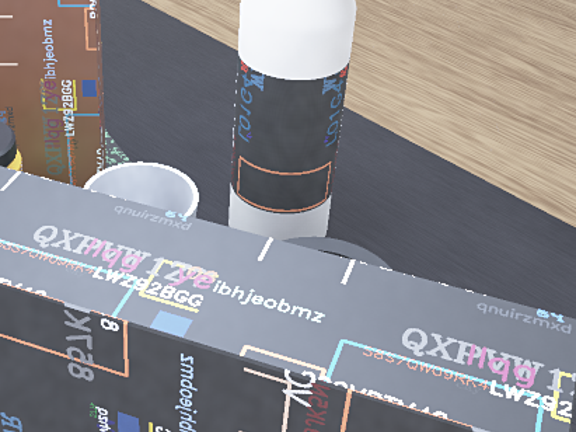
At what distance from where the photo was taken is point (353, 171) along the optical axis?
2.690 feet

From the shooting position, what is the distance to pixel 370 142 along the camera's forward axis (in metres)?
0.857

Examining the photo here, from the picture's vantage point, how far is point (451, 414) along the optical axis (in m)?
0.259

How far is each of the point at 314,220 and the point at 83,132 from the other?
0.184m

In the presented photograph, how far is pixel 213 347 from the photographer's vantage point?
27.0 centimetres

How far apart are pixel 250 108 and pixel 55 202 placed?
355 millimetres

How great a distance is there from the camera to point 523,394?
26.7cm

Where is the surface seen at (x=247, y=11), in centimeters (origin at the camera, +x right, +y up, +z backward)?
(-2.6, 13.1, -62.6)

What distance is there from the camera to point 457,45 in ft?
7.738

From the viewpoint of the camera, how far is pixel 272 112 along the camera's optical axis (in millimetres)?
651

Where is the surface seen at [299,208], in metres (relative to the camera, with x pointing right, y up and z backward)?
(0.008, 0.006, -0.701)

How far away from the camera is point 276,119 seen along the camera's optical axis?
2.145ft

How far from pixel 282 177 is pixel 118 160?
0.186m

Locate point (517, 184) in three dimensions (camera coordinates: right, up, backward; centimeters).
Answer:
(43.9, 6.1, -192.0)

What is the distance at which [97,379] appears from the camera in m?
0.294
